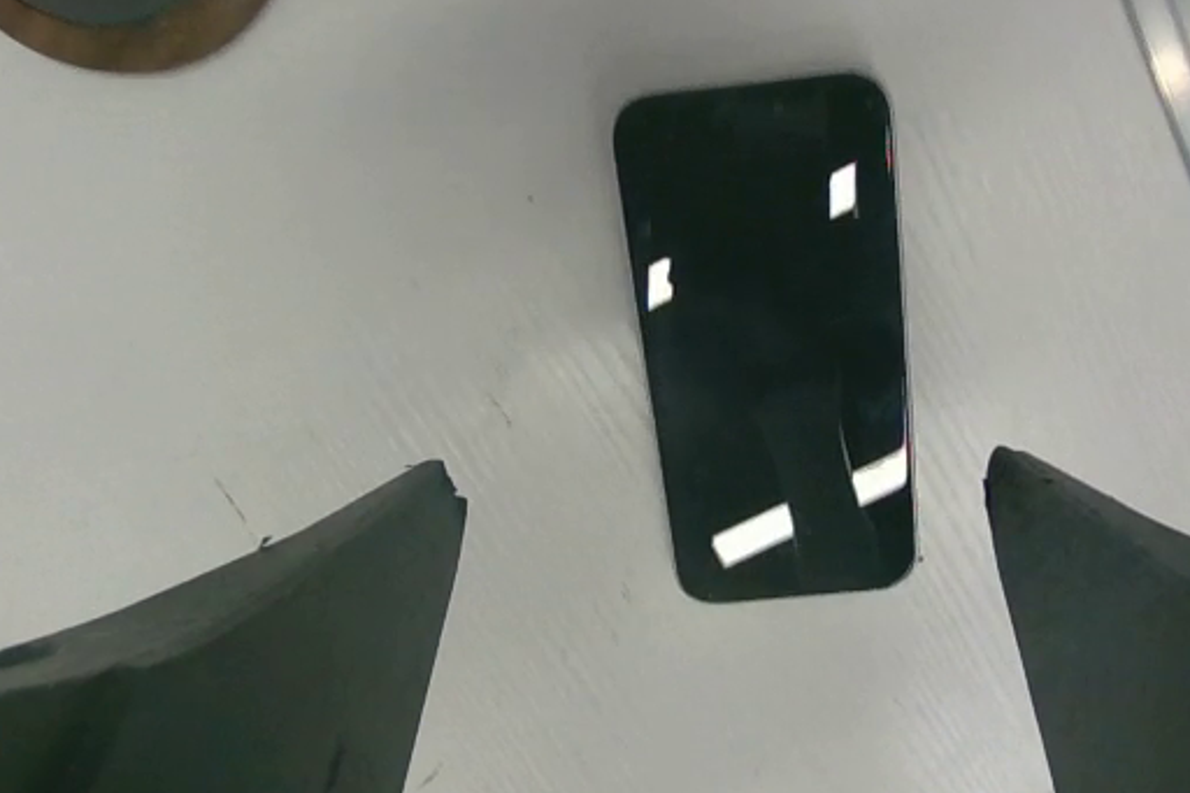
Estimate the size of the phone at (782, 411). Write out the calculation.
Physical size ≈ 14.3 cm
Endpoints: (747, 87), (803, 593)
Size in the image = √((803 - 747)² + (593 - 87)²) = 509 px
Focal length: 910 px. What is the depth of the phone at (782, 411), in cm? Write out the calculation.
Depth = focal length · physical size / size in the image = 910 · 14.3 / 509 = 25.6 cm
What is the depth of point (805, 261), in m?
0.240
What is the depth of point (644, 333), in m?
0.247
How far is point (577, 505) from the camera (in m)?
0.265
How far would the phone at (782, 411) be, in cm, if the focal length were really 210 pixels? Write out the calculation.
Depth = focal length · physical size / size in the image = 210 · 14.3 / 509 = 5.9 cm
